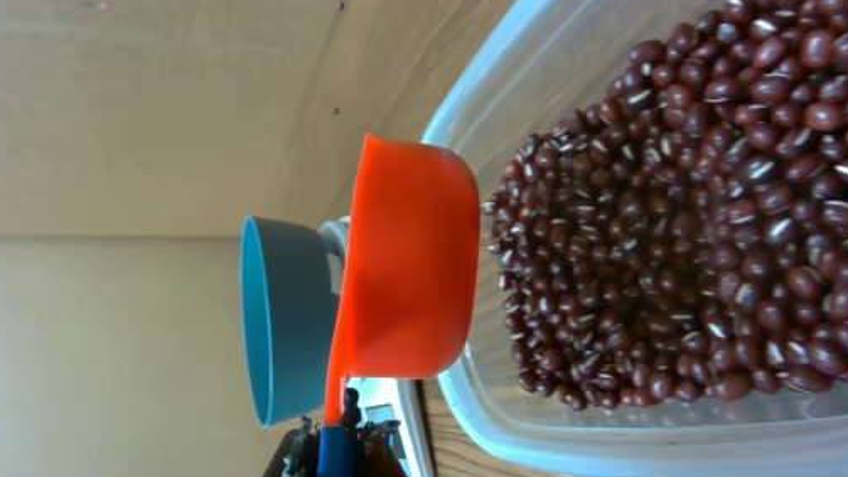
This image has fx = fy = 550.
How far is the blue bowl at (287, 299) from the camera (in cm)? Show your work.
True span ≈ 13.9 cm
Opposite edges: (285, 222), (296, 414)
Apparent span = sqrt((296 - 285)^2 + (414 - 222)^2) = 192 px
Distance = focal length * true span / apparent span = 550 * 13.9 / 192 = 39.8 cm
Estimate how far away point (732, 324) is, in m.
0.132
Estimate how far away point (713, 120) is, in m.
0.137
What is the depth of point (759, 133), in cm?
12.6
